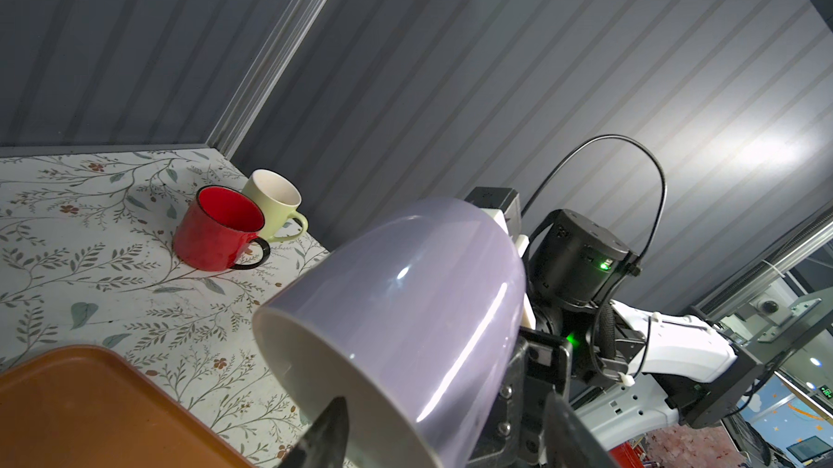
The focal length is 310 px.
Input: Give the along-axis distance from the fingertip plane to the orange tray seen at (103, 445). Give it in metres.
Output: That'd be 0.103 m.
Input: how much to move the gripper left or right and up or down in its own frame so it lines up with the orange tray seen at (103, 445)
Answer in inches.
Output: You'd move 11.3 in left and 7.1 in down.
